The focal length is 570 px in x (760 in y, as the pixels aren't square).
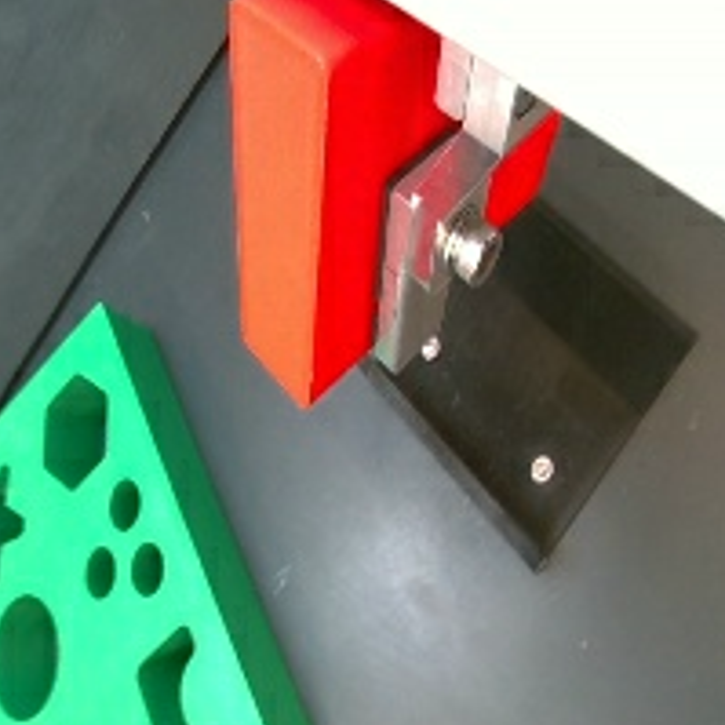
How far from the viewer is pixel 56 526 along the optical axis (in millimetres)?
319

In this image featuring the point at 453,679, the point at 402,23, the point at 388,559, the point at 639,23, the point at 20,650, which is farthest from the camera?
the point at 20,650

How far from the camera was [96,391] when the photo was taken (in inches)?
14.00

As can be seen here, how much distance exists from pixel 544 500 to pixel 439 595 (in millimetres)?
66

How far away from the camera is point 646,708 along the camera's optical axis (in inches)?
10.49

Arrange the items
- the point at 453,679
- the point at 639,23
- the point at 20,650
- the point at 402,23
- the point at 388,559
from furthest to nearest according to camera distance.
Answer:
the point at 20,650
the point at 388,559
the point at 453,679
the point at 402,23
the point at 639,23

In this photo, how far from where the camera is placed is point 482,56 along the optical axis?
8.3 centimetres

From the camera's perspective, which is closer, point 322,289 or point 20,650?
point 322,289

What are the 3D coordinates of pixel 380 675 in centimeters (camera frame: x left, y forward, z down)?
(-1.0, 30.2, 12.7)

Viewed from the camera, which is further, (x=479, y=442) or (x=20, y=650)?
(x=20, y=650)

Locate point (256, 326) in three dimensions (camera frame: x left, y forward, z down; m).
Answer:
(0.025, 0.136, -0.006)

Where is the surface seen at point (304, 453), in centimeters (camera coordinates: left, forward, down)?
(3.5, 33.7, 4.1)

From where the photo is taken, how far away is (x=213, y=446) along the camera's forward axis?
35.5cm

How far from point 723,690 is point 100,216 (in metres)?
0.42

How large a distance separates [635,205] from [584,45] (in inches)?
10.51

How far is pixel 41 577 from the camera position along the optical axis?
12.39 inches

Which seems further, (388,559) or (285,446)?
(285,446)

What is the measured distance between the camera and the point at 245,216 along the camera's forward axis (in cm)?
12.5

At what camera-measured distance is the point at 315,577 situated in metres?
0.32

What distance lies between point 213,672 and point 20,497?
0.15 m

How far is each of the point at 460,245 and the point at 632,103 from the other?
49 mm

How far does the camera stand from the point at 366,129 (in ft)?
0.36

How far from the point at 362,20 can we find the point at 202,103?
338 mm
